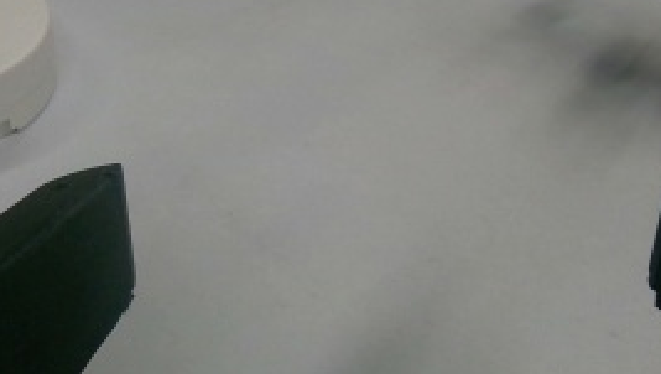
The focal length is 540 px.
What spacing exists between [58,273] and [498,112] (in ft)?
0.853

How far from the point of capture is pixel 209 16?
0.920 ft

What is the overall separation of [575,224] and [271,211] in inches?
5.54

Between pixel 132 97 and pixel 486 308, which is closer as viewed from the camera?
pixel 486 308

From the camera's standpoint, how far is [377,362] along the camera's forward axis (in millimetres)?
177

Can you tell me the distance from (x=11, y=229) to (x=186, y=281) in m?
0.114

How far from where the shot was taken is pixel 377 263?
0.203 meters

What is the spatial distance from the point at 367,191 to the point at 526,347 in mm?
84

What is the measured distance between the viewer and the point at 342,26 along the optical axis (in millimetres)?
307

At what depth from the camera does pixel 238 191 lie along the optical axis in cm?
20.9

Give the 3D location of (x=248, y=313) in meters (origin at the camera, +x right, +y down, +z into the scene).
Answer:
(-0.026, 0.040, 0.177)

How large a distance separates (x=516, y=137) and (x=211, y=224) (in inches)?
6.59

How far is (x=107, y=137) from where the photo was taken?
8.27 inches

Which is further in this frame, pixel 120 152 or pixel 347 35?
pixel 347 35

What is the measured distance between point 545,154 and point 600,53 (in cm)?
14.7

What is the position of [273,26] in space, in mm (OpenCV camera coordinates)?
(-31, -88, 289)

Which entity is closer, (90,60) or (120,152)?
(120,152)

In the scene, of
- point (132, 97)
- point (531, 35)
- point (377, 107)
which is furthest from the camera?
point (531, 35)

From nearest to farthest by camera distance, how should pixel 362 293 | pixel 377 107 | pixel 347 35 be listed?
pixel 362 293
pixel 377 107
pixel 347 35

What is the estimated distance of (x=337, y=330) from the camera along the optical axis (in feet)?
0.595

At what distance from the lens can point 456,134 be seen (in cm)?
26.8

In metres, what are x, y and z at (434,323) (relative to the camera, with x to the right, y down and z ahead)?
(0.037, 0.048, 0.193)

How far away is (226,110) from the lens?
23.7 cm
